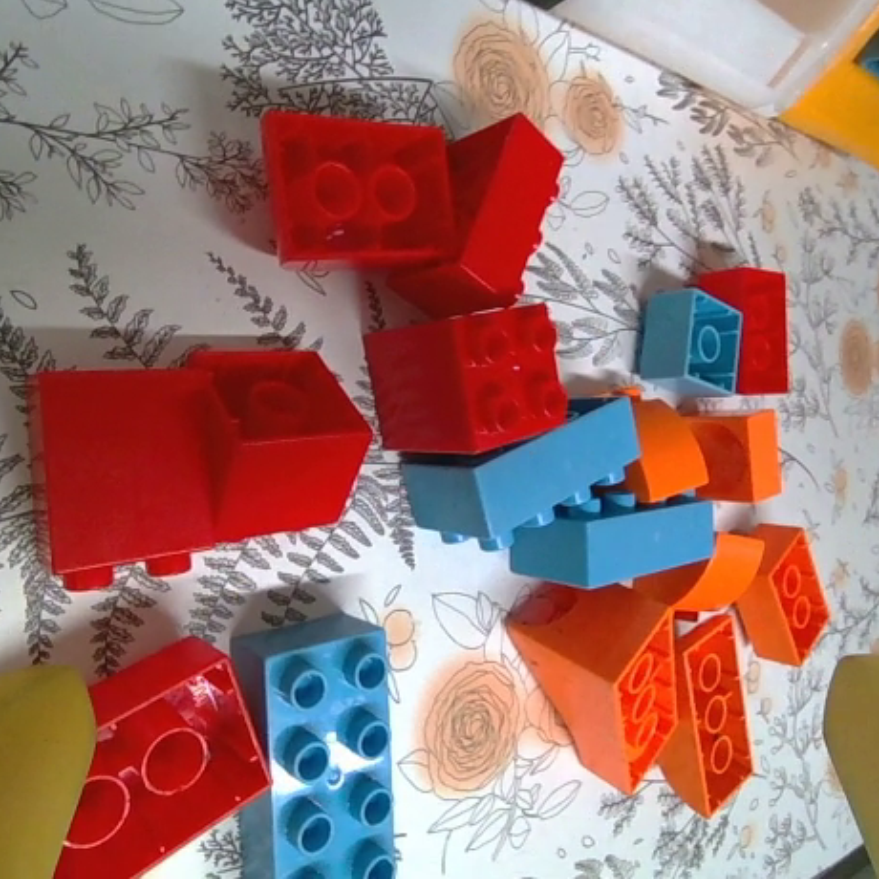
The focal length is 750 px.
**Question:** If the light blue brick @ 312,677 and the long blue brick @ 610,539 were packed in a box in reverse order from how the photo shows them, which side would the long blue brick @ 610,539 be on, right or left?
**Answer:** Left

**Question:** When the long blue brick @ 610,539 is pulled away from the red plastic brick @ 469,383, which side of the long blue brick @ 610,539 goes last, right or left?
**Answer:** Left

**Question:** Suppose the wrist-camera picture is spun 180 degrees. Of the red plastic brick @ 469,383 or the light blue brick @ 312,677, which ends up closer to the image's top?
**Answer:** The light blue brick

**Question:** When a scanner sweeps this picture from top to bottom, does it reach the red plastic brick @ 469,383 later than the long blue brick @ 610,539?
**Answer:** No

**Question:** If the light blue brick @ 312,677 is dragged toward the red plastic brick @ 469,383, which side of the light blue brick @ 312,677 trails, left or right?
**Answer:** Left

